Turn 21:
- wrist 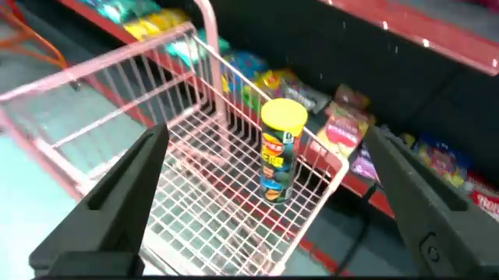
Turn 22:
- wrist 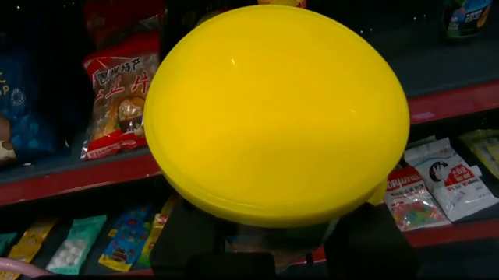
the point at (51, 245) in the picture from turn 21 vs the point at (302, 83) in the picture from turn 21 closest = point at (51, 245) in the picture from turn 21
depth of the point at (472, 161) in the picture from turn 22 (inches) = 28.8
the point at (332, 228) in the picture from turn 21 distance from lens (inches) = 40.8
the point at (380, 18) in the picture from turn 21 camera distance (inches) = 18.0
